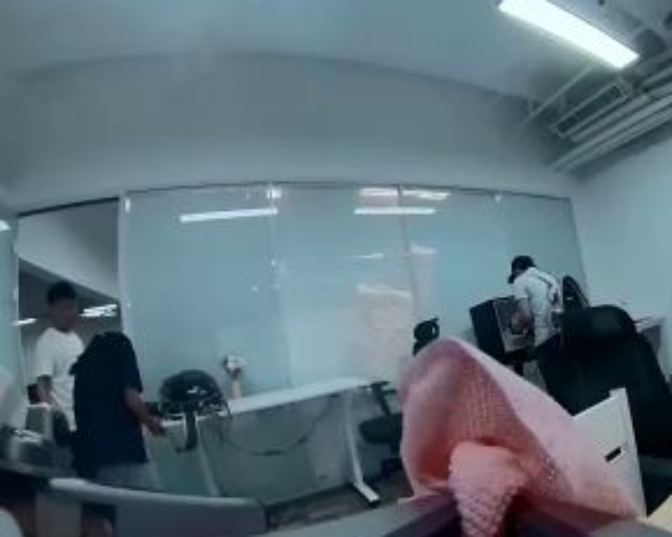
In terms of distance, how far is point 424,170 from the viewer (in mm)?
3187

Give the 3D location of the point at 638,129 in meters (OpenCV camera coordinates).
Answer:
(2.653, -1.489, 2.404)

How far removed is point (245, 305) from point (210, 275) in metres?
0.337

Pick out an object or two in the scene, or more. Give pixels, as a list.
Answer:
- cloth [480, 428]

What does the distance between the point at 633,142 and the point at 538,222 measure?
4.510ft

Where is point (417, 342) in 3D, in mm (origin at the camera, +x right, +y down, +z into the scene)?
(600, 569, 2624)

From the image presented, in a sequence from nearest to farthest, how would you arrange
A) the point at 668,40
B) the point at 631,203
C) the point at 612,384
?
1. the point at 612,384
2. the point at 668,40
3. the point at 631,203

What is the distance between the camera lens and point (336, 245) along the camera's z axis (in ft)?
9.637

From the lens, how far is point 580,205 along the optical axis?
3465 millimetres

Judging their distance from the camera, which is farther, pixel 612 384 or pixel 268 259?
pixel 268 259

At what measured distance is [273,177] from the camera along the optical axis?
2.948m

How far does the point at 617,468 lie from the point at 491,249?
9.629 feet

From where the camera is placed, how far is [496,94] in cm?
351.7

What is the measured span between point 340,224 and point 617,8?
2.791 m

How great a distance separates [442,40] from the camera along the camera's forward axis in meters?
2.643

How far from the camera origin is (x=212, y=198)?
2872mm

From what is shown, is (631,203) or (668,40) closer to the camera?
(668,40)

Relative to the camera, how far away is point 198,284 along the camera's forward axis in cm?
271.9
